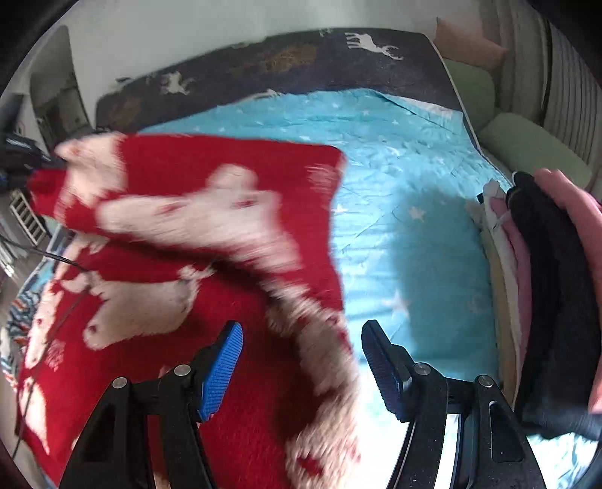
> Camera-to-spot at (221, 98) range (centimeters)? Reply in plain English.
I'd say 76.2 cm.
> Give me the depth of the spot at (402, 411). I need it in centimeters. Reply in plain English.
6.1 cm from the camera.
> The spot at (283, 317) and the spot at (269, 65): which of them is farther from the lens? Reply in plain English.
The spot at (269, 65) lies farther out.
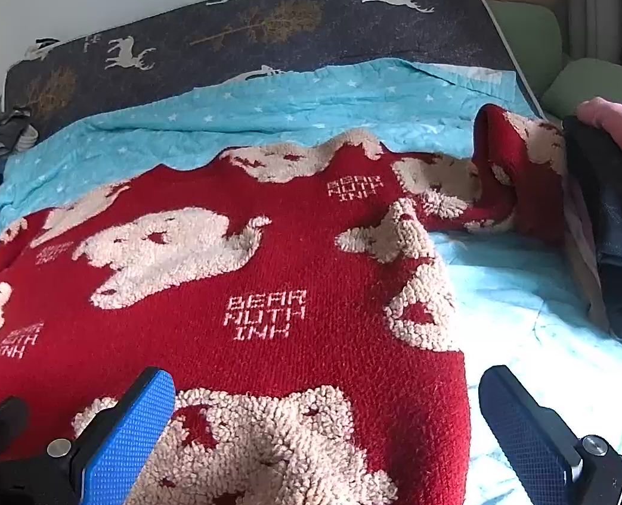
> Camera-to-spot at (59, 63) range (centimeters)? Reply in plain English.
I'd say 108.6 cm.
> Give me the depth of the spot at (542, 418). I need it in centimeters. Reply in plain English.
7.1 cm from the camera.
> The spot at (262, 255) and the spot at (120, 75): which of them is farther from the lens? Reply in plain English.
The spot at (120, 75) lies farther out.
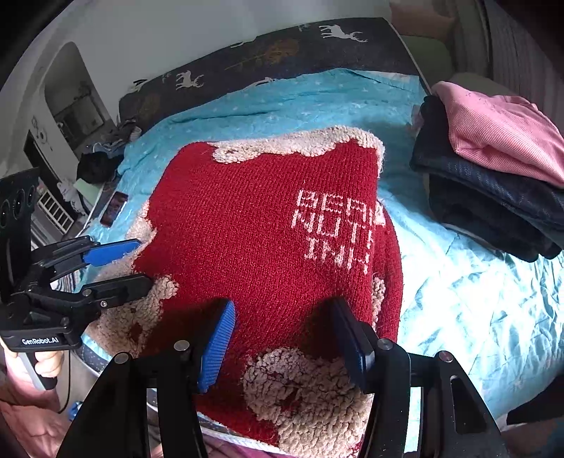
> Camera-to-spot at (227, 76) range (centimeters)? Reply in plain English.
I'd say 90.2 cm.
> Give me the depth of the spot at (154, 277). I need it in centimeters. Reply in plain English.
11.7 cm from the camera.
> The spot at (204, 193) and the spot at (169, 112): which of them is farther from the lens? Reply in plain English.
The spot at (169, 112) lies farther out.
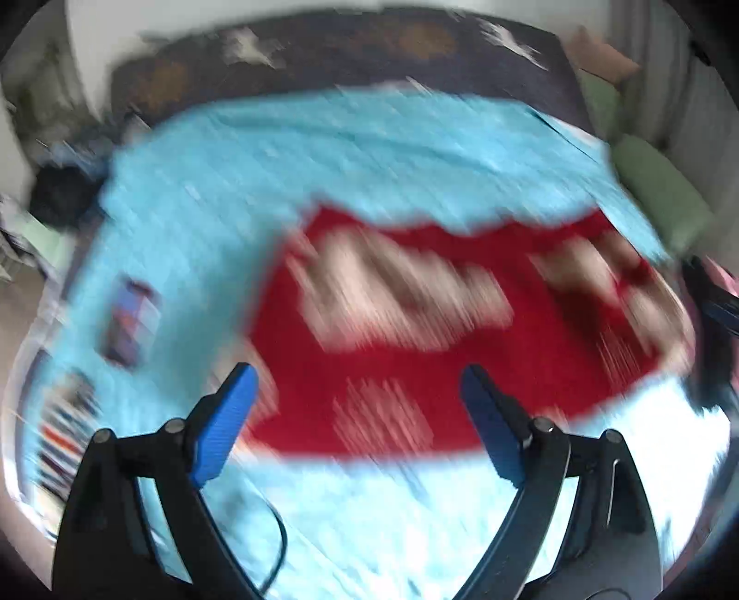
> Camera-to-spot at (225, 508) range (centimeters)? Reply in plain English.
I'd say 20.8 cm.
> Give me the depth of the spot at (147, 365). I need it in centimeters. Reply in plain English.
36.6 cm from the camera.
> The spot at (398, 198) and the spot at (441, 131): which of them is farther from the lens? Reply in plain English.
The spot at (441, 131) lies farther out.
